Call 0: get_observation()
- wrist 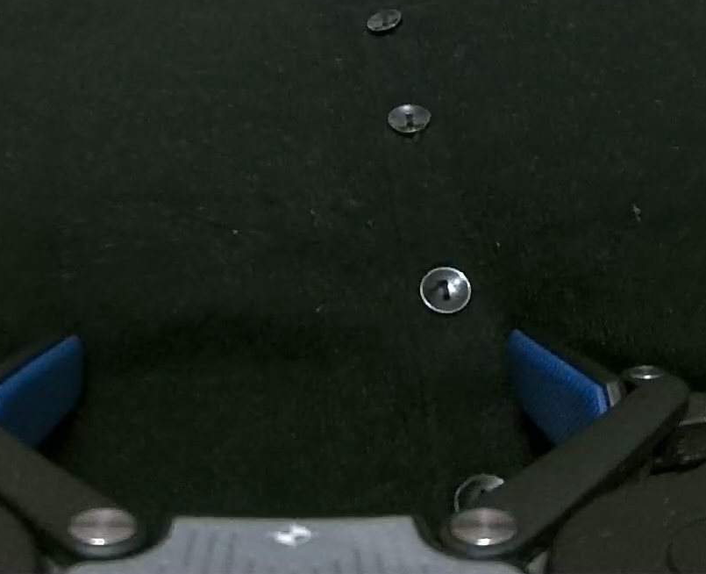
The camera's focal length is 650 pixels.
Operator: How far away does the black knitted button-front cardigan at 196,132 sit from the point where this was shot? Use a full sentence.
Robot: The black knitted button-front cardigan at 196,132 lies at roughly 18.4 centimetres from the camera.
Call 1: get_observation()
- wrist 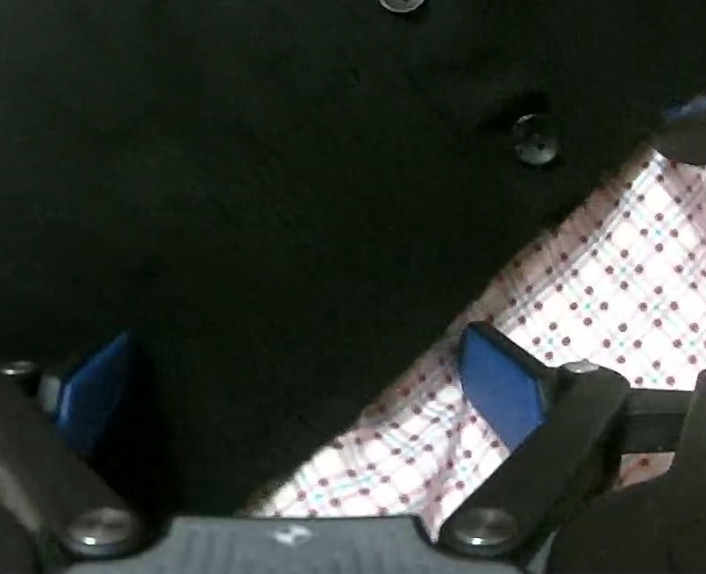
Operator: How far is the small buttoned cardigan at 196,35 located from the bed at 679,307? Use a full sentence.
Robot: The 3D distance between the small buttoned cardigan at 196,35 and the bed at 679,307 comes to 14.2 centimetres.
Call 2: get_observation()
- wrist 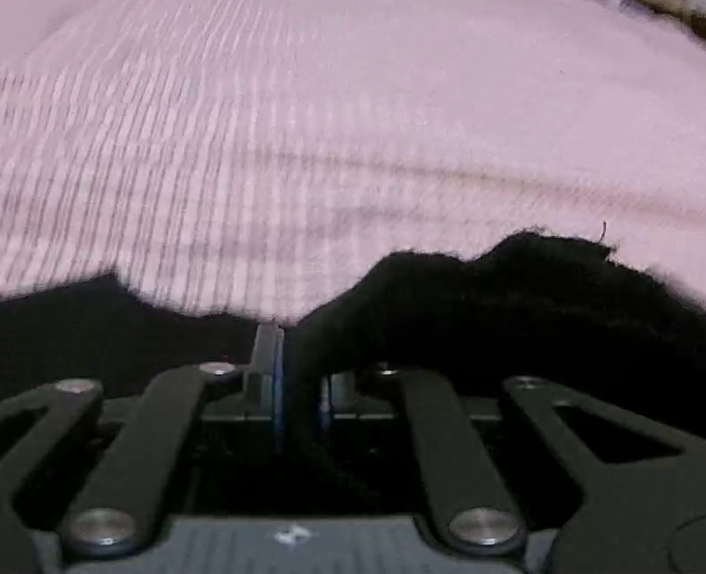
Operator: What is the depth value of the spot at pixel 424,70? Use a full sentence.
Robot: The depth of the spot at pixel 424,70 is 57.3 centimetres.
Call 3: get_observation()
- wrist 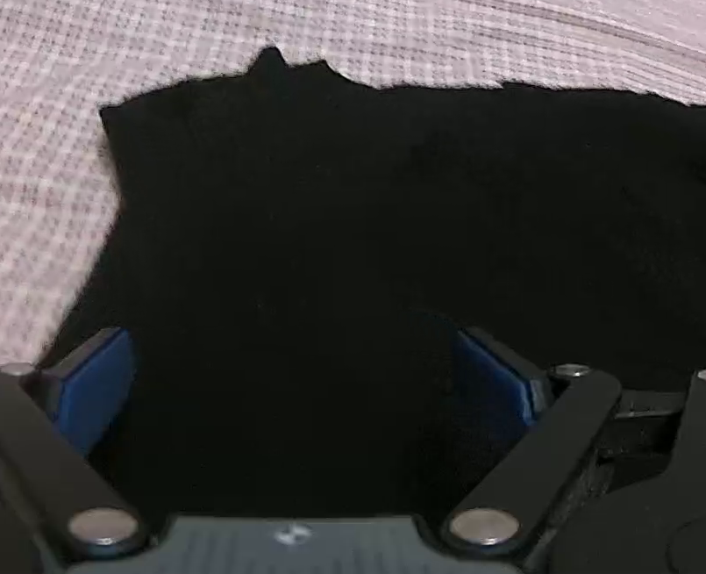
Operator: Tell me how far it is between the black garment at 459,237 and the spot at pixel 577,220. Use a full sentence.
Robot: The spot at pixel 577,220 lies at a distance from the black garment at 459,237 of about 6.8 centimetres.
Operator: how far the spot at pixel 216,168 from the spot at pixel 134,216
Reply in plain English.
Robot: Straight-line distance, the spot at pixel 216,168 to the spot at pixel 134,216: 4.7 centimetres.
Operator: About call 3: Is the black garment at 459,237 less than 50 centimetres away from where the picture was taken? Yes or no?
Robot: yes
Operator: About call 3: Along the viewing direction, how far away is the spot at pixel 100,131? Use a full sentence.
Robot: In camera coordinates, the spot at pixel 100,131 has a depth of 28.5 centimetres.
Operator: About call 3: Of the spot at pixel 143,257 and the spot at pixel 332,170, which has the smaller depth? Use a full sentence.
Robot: Of the spot at pixel 143,257 and the spot at pixel 332,170, the camera is closer to the spot at pixel 143,257.
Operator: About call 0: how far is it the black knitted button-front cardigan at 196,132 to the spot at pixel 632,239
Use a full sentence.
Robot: The spot at pixel 632,239 lies at a distance from the black knitted button-front cardigan at 196,132 of about 12.5 centimetres.
